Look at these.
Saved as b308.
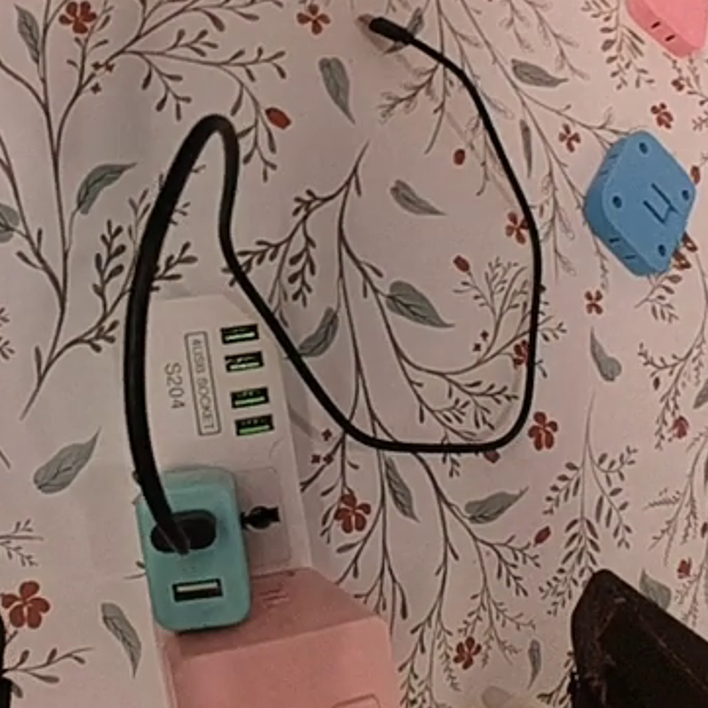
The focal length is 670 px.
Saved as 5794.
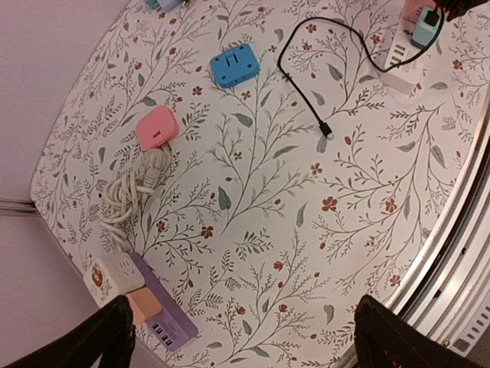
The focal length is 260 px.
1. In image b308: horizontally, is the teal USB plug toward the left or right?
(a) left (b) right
a
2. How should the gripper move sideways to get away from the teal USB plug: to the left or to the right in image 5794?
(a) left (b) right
a
